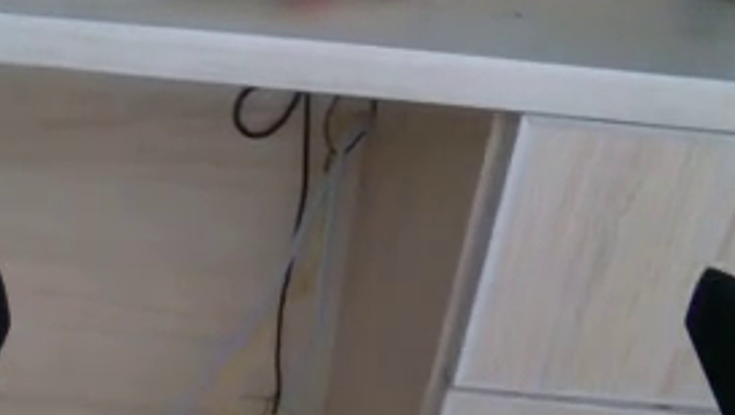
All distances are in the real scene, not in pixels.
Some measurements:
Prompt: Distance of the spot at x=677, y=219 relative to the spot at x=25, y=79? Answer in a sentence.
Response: distance from the spot at x=25, y=79 to the spot at x=677, y=219 is roughly 0.60 meters

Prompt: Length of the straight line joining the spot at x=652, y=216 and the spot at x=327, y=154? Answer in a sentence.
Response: As the crow flies, the spot at x=652, y=216 to the spot at x=327, y=154 is 0.46 meters.

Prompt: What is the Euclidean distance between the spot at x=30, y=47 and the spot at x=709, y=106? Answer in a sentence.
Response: The spot at x=30, y=47 and the spot at x=709, y=106 sit about 0.25 meters from each other.

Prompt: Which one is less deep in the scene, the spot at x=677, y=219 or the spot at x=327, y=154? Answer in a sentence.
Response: Of the spot at x=677, y=219 and the spot at x=327, y=154, the lower depth value goes to the spot at x=677, y=219.

